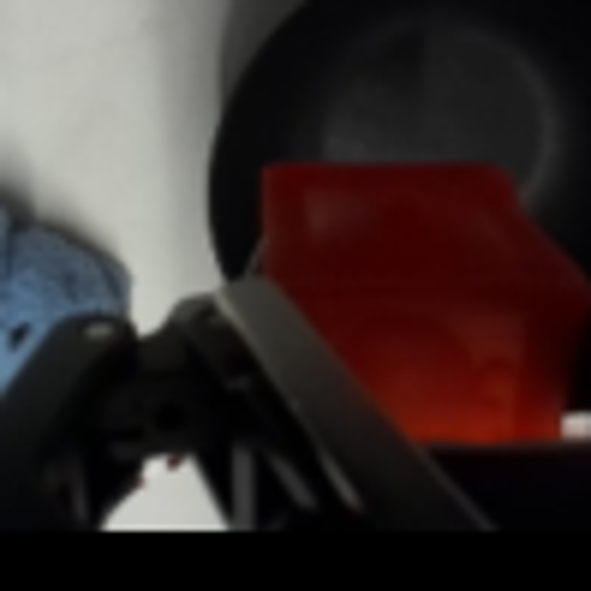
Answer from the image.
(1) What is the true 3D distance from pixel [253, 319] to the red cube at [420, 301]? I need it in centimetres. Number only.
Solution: 3.3
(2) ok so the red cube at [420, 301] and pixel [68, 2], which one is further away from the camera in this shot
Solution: pixel [68, 2]
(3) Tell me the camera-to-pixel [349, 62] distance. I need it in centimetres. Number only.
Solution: 27.1
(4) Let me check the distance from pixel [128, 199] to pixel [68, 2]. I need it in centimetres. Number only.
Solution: 8.4
